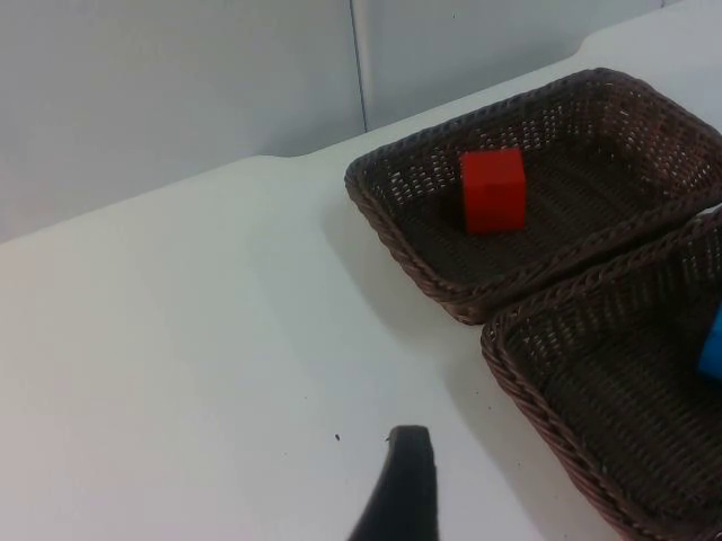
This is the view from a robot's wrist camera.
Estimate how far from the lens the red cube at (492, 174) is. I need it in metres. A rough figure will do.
0.56 m
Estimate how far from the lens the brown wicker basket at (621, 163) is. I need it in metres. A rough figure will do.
0.64 m
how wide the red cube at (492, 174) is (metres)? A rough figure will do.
0.05 m
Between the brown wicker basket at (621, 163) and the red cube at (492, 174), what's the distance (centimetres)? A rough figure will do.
15 cm
